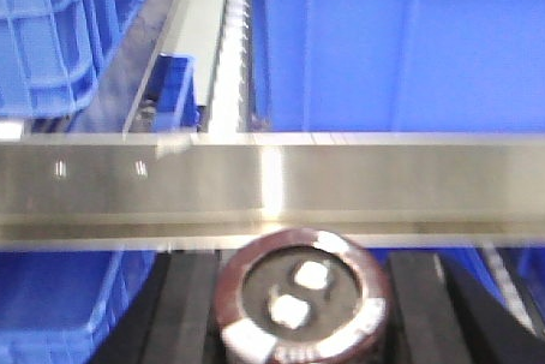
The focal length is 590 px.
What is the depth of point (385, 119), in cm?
43.1
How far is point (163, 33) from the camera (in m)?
0.62
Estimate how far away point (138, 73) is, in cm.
55.9
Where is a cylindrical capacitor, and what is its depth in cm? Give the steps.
Position in the image: (303, 297)
Edges: (222, 335), (383, 335)
Size in pixels = 383 - 222 = 161 px
Actual size ≈ 2.4 cm
Depth = focal length * actual size / size in pixels = 590 * 2.4 / 161 = 8.8 cm
